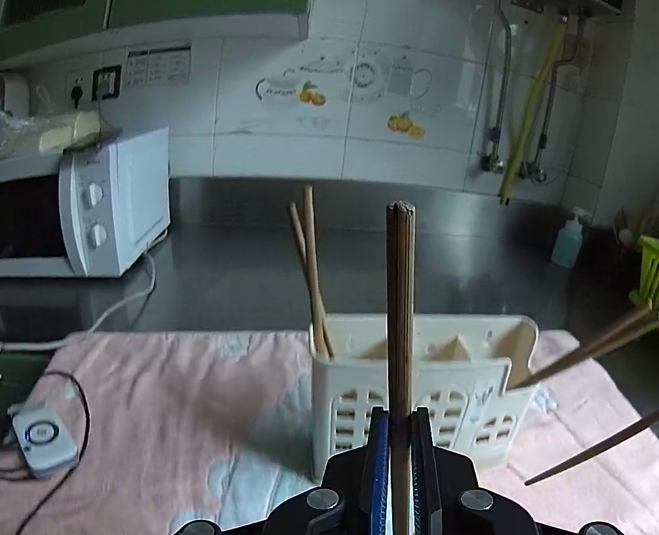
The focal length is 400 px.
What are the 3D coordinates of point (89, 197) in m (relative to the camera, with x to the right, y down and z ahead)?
(-0.426, -0.133, 0.614)

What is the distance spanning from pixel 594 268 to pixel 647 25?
725mm

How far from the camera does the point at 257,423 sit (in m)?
0.392

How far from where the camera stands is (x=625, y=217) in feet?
2.963

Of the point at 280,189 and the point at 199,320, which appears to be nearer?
the point at 199,320

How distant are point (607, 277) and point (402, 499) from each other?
99.9 centimetres

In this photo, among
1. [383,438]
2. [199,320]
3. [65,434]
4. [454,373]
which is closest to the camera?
[383,438]

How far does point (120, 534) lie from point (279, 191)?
857 mm

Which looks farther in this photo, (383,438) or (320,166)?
(320,166)

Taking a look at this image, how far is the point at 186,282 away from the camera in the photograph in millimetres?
708

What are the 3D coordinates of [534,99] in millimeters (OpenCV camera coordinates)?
(512, -462, 900)

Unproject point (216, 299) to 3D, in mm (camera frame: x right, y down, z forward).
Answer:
(-187, 49, 650)

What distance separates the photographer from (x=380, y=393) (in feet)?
0.912

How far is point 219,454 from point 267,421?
6.6 cm

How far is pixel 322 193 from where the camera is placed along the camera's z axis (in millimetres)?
1017

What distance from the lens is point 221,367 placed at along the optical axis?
0.474 m

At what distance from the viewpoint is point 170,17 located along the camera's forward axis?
0.561 m

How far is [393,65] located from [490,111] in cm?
28.5

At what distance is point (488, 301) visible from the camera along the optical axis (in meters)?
0.716

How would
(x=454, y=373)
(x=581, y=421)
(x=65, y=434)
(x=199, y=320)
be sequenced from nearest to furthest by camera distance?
(x=454, y=373) < (x=65, y=434) < (x=581, y=421) < (x=199, y=320)

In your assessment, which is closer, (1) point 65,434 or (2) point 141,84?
(1) point 65,434

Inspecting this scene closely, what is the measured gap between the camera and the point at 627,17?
0.702 metres

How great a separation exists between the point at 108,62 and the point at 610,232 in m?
1.400
